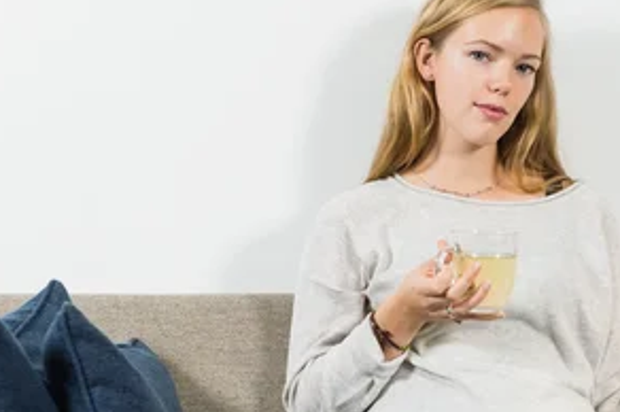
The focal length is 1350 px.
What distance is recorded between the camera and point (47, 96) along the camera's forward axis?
2411mm

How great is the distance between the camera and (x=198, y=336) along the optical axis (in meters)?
2.20

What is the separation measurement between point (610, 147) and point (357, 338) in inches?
32.7

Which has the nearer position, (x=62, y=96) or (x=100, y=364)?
(x=100, y=364)

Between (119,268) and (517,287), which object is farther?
(119,268)

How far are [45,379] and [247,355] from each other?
51 cm

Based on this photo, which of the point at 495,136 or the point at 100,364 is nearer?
the point at 100,364

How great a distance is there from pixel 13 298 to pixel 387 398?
68 cm

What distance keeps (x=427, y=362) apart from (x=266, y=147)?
632 millimetres

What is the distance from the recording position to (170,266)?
7.87 ft

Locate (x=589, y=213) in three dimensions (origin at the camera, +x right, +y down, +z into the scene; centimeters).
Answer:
(44, 1, 213)

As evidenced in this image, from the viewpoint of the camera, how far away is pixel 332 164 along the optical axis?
243 centimetres

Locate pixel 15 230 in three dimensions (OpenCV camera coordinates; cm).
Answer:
(-52, 4, 239)

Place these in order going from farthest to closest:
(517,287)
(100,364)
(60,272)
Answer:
(60,272) > (517,287) > (100,364)

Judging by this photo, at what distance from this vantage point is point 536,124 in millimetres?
2205

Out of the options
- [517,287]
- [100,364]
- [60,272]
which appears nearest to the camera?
[100,364]

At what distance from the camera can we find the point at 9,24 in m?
2.42

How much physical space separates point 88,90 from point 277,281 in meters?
0.48

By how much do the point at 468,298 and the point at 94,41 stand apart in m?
1.00

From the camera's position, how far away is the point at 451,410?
189cm

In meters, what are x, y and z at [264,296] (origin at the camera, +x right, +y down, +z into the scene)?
(-0.08, 0.15, 2.24)

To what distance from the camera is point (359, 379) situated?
6.19 feet

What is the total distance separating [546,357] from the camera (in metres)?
1.98
